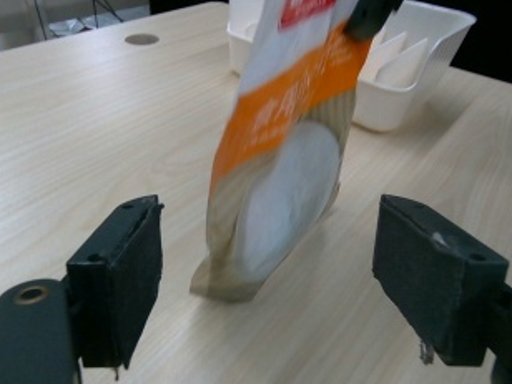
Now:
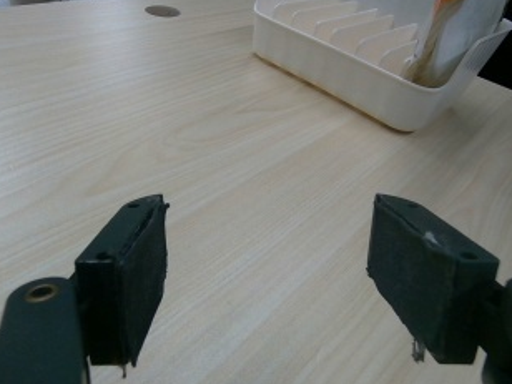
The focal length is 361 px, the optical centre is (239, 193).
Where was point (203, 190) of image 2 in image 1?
[193, 211]
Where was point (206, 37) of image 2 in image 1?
[186, 60]
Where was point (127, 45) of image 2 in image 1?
[110, 78]
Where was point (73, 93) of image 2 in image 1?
[63, 132]
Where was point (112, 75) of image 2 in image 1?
[98, 109]
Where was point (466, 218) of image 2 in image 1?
[447, 210]
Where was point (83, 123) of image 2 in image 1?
[75, 160]
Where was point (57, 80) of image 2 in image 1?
[47, 121]
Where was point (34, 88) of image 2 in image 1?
[25, 131]
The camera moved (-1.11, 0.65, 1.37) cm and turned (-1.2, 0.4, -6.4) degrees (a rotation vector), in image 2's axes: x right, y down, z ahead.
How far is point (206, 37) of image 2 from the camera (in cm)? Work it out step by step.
Match in image 1: (186, 60)
Lens distortion: small
With the camera's turn undone = (186, 60) rotated by (1.2, -0.4, 6.4) degrees = (199, 46)
Parallax in y = 46 - 37 = 9 px, too small to triangulate
Depth: about 44.8 cm
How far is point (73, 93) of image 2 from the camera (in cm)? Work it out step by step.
Match in image 1: (63, 132)
Lens distortion: small
With the camera's turn undone = (63, 132) rotated by (1.2, -0.4, 6.4) degrees = (67, 104)
Parallax in y = 104 - 93 = 11 px
Pixels from centre = 104 - 193 = -89 px
Depth = (focal length * move down - pixels from centre * move ahead) / parallax = (361 * 0.65 - (-89) * 1.37) / 11 = (234.65 - (-121.93)) / 11 = 356.58 / 11 = 32.4 cm
